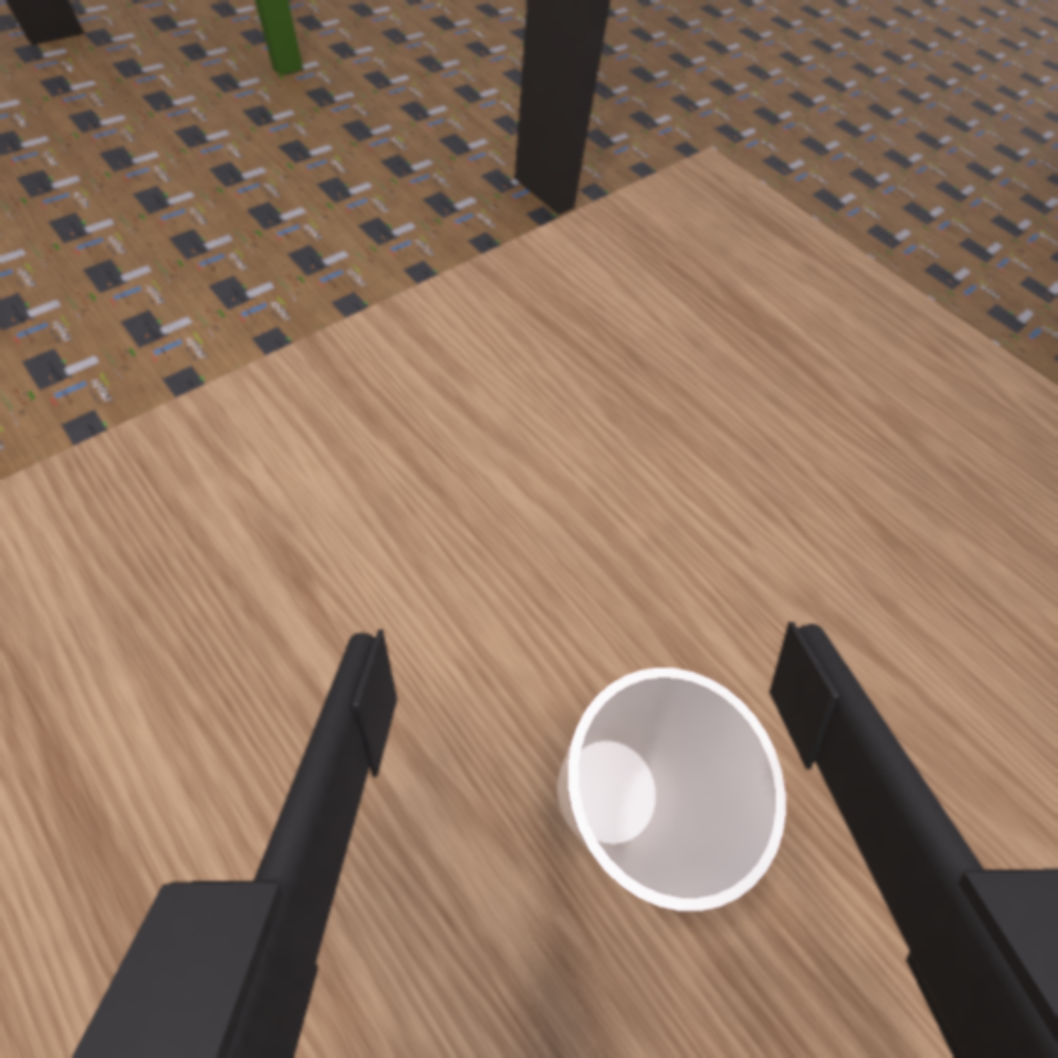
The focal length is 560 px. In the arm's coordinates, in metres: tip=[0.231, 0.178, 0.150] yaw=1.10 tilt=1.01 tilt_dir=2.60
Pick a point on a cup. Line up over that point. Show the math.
Cup: pixel (673, 788)
Going straight down, the gripper lands at: (520, 745)
Offset right in the image ≈ 0.072 m
Offset up in the image ≈ -0.023 m
Image right, in the arm's axes = (cos(yaw), sin(yaw)) = (cos(1.10), sin(1.10)) = (0.454, 0.891)
Image up, in the arm's axes = (-sin(yaw), cos(yaw)) = (-0.891, 0.454)
Move = offset right * image right + offset up * image up = 0.072 * (0.454, 0.891) + (-0.023) * (-0.891, 0.454) = (0.053, 0.054) m
New position = tip + move = (0.231, 0.178) + (0.053, 0.054) = (0.284, 0.232) m
Length of the move = sqrt(0.053^2 + 0.054^2) = 0.076 m
Lined up before moving (within 0.02 m)? 0.076 >= 0.02, so no
